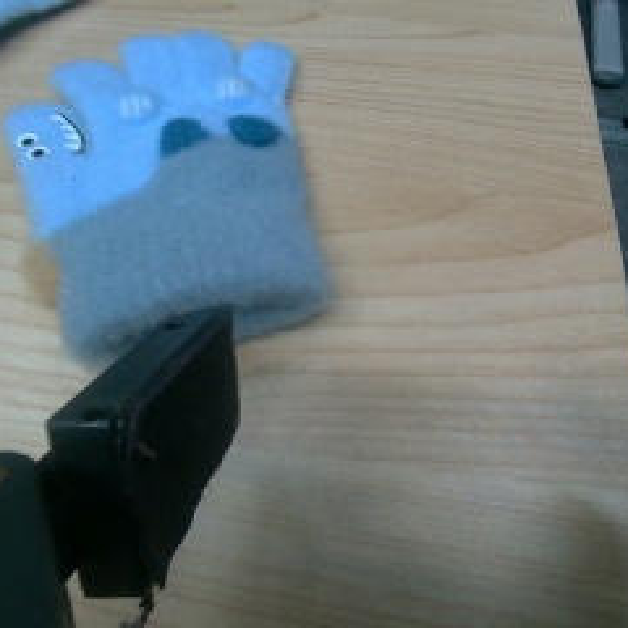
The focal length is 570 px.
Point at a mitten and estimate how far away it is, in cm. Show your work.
Pixel: (158, 166)
Edge pixels: (28, 212), (303, 171)
Apparent size = √((303 − 28)² + (212 − 171)²) = 278 px
Real size ≈ 6.9 cm
Depth = focal length × real size ÷ apparent size = 570 × 6.9 ÷ 278 = 14.1 cm
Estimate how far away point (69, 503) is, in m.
0.06
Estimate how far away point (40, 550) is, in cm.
4.9
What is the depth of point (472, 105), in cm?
19.4
